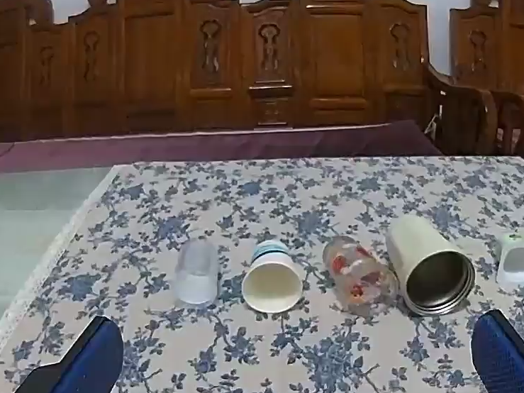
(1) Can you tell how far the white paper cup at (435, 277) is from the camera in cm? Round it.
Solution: 53 centimetres.
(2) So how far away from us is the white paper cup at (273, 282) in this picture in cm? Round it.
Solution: 51 centimetres.
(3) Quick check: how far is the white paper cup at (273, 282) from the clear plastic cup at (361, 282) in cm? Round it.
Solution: 11 centimetres.
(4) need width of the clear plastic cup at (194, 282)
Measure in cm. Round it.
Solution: 5 centimetres.
